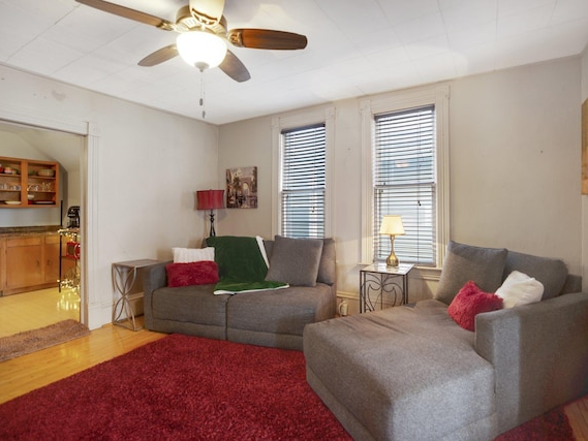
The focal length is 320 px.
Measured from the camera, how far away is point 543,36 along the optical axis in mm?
2171

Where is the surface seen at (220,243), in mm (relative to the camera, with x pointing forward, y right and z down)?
(3786, -868, 271)

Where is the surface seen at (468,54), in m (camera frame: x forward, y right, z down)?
(2.46, 1.39, -1.32)

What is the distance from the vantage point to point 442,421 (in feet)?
4.54

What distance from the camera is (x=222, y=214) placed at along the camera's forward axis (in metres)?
4.52

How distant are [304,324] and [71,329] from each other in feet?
7.84

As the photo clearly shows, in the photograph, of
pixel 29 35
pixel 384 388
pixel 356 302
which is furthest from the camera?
pixel 356 302

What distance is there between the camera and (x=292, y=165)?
398 cm

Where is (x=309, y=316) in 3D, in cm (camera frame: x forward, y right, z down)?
(268, 14, 82)

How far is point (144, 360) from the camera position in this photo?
8.38 feet

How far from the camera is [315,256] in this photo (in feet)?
10.7

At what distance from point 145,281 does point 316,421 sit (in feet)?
7.45

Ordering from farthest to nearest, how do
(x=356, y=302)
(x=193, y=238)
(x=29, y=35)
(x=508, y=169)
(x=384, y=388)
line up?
(x=193, y=238) → (x=356, y=302) → (x=508, y=169) → (x=29, y=35) → (x=384, y=388)

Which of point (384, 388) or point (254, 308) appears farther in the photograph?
point (254, 308)

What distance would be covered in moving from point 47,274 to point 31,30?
4.09m

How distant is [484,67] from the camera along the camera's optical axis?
2.67m

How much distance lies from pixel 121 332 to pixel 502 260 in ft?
11.6

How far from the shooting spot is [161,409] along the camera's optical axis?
1926mm

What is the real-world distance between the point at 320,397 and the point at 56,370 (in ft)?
6.79

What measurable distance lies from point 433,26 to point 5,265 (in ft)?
19.4

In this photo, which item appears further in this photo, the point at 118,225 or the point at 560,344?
the point at 118,225

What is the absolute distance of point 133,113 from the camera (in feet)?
12.0

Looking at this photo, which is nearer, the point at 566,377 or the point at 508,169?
the point at 566,377
